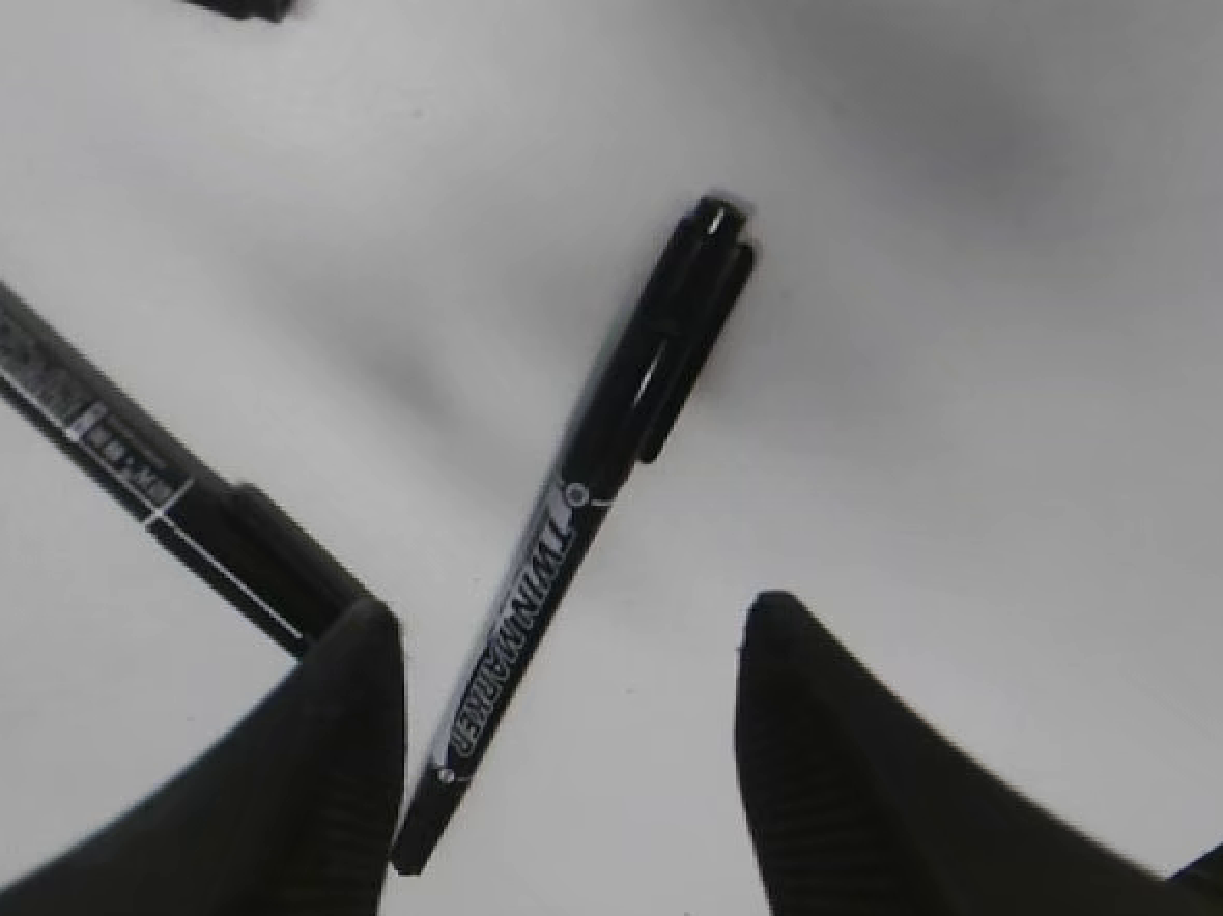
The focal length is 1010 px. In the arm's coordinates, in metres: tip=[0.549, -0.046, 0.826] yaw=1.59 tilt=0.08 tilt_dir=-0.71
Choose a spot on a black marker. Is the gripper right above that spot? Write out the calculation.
Black marker: pixel (585, 521)
Going straight down, the gripper lands at: (588, 486)
Error right in the picture ≈ 0.000 m
Error up in the picture ≈ -0.006 m
Picture right, in the arm's axes = (cos(yaw), sin(yaw)) = (cos(1.59), sin(1.59)) = (-0.019, 1.000)
Picture up, in the arm's axes = (-sin(yaw), cos(yaw)) = (-1.000, -0.019)
Move = error right × picture right + error up × picture up = 0.000 × (-0.019, 1.000) + (-0.006) × (-1.000, -0.019) = (0.006, 0.000) m
Target = tip + move = (0.549, -0.046) + (0.006, 0.000) = (0.555, -0.046) m
Length of the move = √(0.006² + 0.000²) = 0.006 m
Lined up (within 0.02 m)? 0.006 < 0.02, so yes
